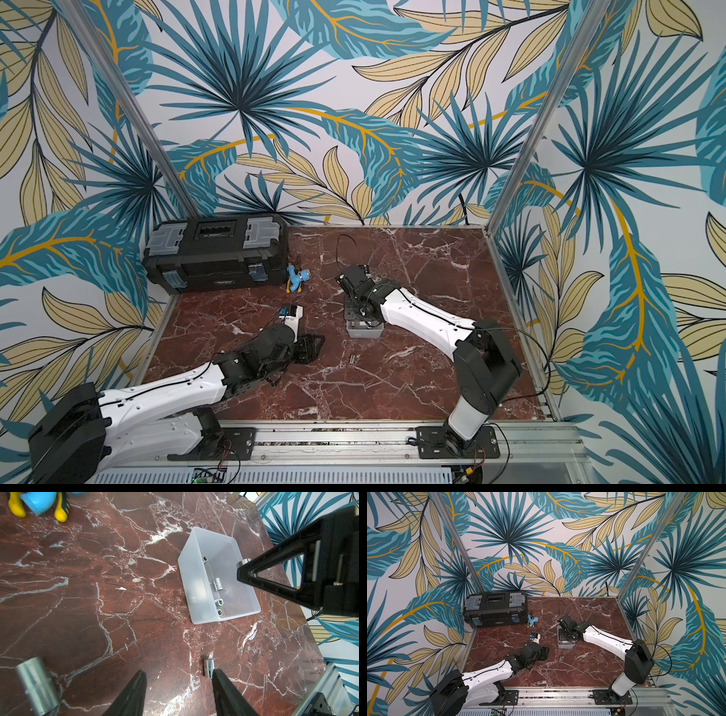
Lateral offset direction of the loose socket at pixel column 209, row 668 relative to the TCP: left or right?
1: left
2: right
2
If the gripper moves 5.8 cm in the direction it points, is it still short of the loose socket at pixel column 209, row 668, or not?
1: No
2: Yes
2
